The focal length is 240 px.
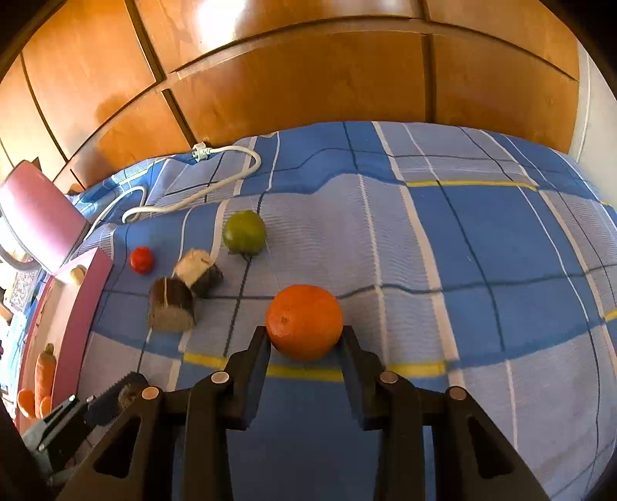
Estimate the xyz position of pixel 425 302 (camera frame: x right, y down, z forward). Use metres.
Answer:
(0.071, 0.020, 0.124)

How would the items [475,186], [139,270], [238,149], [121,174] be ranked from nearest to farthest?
[475,186]
[139,270]
[238,149]
[121,174]

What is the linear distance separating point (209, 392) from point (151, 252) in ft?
0.614

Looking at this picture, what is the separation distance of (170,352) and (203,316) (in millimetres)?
37

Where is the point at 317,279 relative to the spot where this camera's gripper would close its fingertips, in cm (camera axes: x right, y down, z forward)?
(0.7, -3.0, 1.8)

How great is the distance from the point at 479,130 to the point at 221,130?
0.402 meters

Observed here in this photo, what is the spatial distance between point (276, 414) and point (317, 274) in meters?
0.087

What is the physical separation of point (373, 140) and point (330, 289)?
0.197 m

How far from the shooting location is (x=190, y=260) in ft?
0.506

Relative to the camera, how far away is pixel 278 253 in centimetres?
17.2

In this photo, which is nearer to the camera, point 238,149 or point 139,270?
point 139,270

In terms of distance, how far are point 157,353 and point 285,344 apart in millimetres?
112

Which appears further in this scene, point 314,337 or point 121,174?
point 121,174

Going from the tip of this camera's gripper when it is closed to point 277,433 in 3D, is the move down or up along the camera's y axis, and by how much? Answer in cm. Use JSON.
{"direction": "down", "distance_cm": 4.7}

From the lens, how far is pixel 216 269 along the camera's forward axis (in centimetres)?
15.8

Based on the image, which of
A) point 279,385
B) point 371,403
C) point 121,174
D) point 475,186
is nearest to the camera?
point 371,403

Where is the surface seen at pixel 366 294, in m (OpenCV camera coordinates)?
(0.035, 0.014, 0.128)

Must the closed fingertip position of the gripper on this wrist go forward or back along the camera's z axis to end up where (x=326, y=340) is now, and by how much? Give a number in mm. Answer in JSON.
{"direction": "back", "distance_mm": 26}

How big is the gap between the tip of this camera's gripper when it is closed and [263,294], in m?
0.043

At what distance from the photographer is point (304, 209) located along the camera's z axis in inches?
7.44

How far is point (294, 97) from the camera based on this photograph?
0.897ft

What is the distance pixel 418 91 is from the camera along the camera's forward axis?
23.8cm

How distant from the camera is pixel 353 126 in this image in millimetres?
255

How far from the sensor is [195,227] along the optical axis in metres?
0.205

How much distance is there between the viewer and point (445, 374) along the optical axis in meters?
0.097

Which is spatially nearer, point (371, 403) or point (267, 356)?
point (371, 403)

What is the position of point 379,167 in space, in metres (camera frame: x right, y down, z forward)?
(0.072, -0.097, 0.203)
